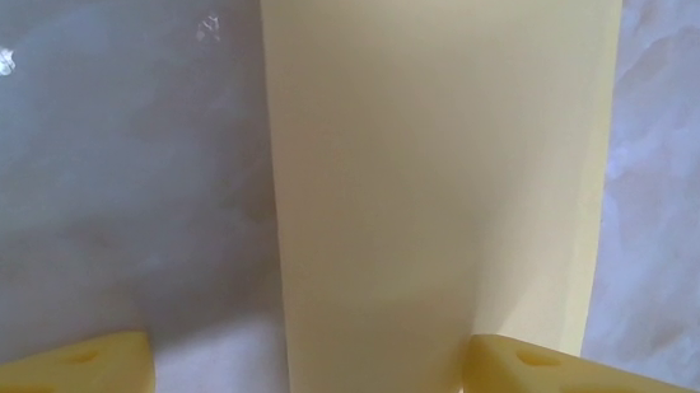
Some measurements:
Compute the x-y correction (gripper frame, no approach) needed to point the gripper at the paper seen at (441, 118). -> Right: 1.0in, then up: 1.6in
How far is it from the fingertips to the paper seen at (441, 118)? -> Approximately 2.0in
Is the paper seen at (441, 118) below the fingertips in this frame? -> No
